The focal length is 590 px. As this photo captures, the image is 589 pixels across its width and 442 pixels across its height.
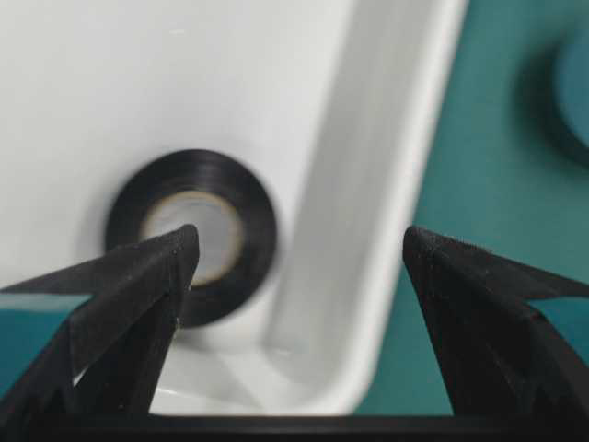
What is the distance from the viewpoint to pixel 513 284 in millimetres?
109

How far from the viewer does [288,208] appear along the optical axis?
24.1 cm

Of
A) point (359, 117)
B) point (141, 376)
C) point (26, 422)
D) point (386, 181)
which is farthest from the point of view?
point (359, 117)

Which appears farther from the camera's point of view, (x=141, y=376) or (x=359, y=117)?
(x=359, y=117)

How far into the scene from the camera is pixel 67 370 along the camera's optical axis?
0.095 metres

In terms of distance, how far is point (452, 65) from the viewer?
0.827 feet

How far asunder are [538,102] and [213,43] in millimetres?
142

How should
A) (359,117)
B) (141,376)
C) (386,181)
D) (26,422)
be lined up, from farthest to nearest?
(359,117)
(386,181)
(141,376)
(26,422)

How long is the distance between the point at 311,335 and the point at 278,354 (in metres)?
0.015

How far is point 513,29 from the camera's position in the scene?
0.836ft

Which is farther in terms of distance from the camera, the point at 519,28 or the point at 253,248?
the point at 519,28

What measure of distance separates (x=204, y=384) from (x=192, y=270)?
0.069 meters

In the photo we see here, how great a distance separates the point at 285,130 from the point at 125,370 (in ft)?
0.459

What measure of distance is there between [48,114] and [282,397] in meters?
0.151

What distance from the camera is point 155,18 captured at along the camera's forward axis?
9.95 inches

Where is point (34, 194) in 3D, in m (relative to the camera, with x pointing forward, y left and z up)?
(0.242, 0.103, 0.009)

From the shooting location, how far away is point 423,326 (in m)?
0.238

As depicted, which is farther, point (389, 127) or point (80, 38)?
point (80, 38)

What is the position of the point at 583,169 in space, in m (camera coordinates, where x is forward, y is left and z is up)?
(0.247, -0.127, 0.020)

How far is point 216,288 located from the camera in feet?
0.732

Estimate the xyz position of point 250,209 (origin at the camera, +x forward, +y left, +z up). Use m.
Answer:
(0.225, 0.013, 0.003)

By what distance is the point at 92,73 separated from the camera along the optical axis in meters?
0.249

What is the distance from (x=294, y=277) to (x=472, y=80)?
114 mm
